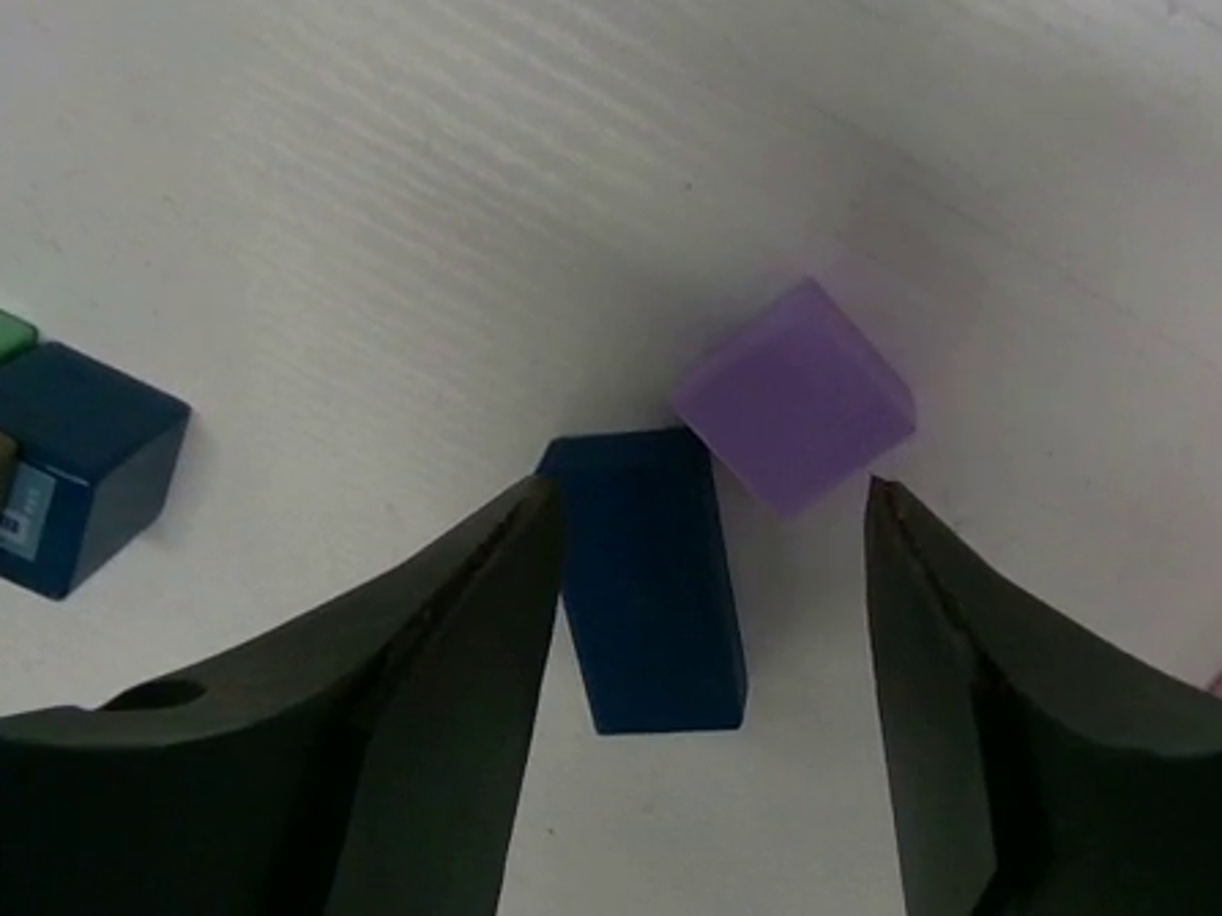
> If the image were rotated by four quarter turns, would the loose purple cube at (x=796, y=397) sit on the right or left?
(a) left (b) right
b
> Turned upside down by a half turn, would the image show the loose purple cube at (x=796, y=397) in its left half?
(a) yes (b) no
a
